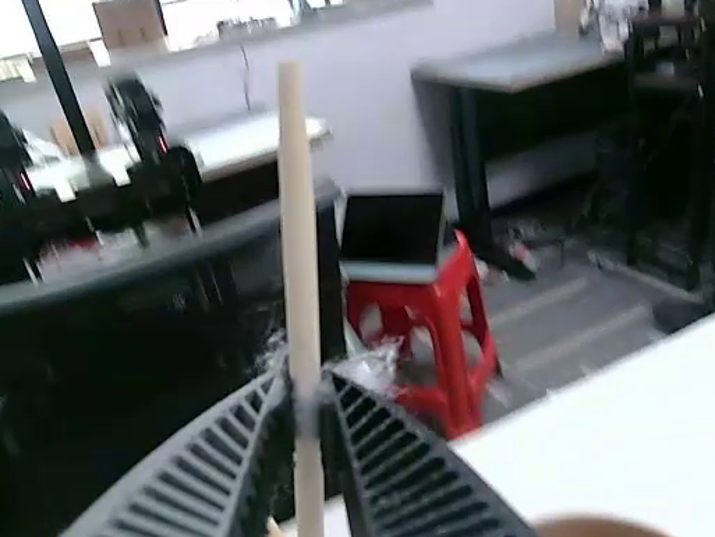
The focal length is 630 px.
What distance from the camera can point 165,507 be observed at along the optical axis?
8.8 centimetres

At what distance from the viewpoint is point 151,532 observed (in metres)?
0.084

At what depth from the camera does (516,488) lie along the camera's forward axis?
18.14 inches

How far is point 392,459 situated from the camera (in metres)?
0.099

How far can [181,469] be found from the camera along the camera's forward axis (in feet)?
0.310

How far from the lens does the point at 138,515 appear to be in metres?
0.086

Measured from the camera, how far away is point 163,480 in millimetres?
92

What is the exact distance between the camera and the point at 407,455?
3.92 inches

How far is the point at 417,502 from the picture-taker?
0.300 feet

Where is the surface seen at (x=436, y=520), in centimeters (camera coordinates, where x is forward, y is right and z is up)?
(8.9, 1.1, -3.5)
